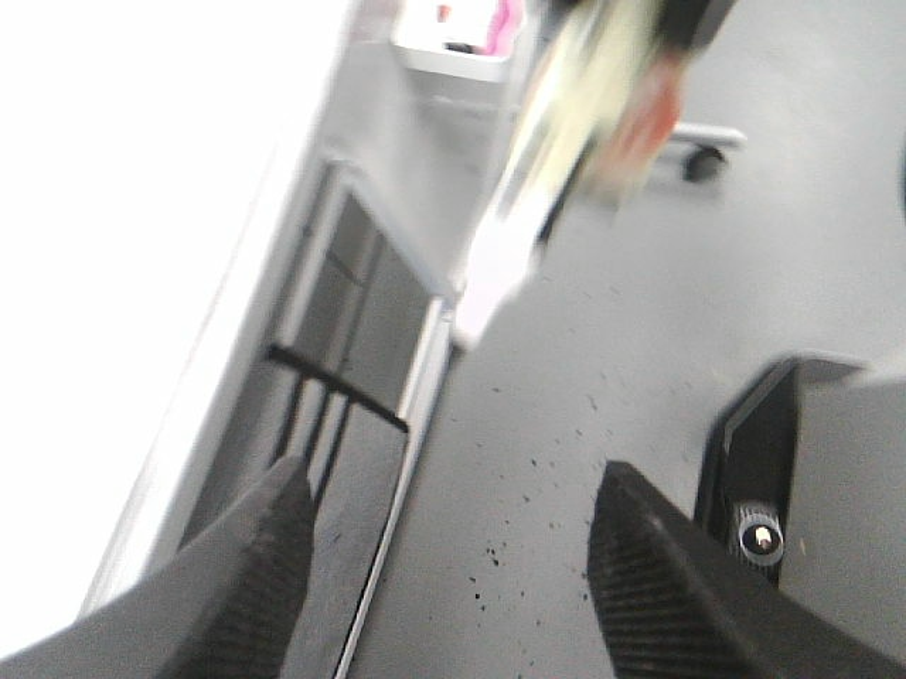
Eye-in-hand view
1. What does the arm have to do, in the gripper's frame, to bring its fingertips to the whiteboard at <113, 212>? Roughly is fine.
left: 14 cm, up: 1 cm and forward: 19 cm
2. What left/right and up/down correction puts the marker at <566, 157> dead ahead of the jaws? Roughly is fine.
right: 2 cm and up: 5 cm
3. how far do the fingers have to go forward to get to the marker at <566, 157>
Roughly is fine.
3 cm
